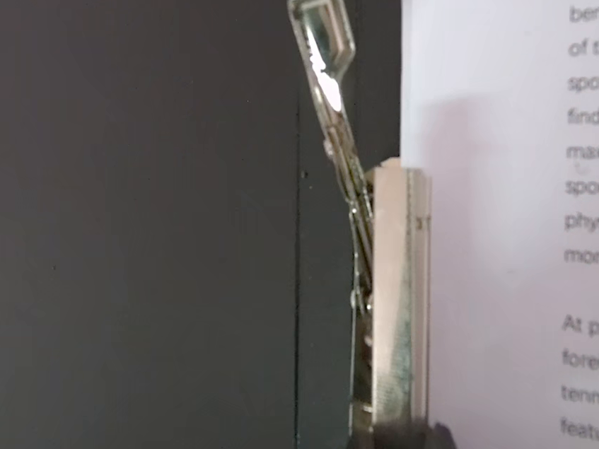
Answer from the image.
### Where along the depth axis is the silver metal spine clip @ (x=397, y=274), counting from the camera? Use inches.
3.5 inches

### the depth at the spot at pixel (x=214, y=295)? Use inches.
6.9 inches

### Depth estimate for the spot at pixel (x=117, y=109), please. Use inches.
8.2 inches

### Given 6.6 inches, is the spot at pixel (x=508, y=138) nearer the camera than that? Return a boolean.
true

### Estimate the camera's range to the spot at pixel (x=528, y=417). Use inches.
3.8 inches

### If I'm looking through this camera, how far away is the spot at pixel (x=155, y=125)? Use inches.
7.6 inches

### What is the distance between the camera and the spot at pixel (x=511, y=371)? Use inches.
3.8 inches

